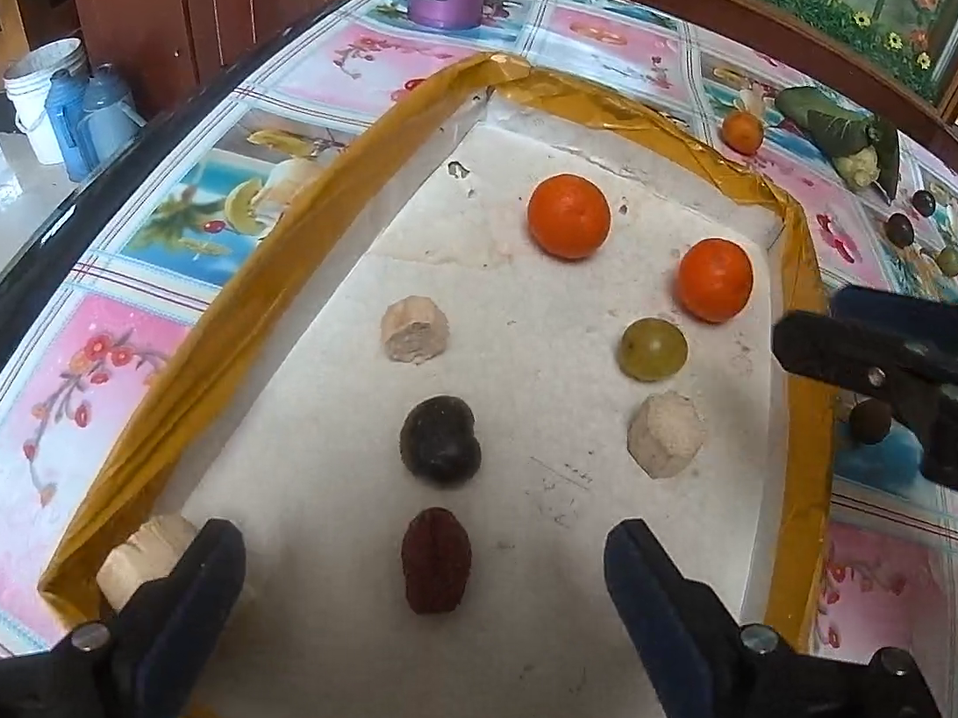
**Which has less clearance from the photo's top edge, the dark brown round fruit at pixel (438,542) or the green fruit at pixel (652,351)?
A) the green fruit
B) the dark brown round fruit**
A

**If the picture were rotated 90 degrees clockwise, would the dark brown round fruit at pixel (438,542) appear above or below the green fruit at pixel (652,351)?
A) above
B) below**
A

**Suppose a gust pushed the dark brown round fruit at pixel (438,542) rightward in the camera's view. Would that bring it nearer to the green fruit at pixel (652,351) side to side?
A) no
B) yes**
B

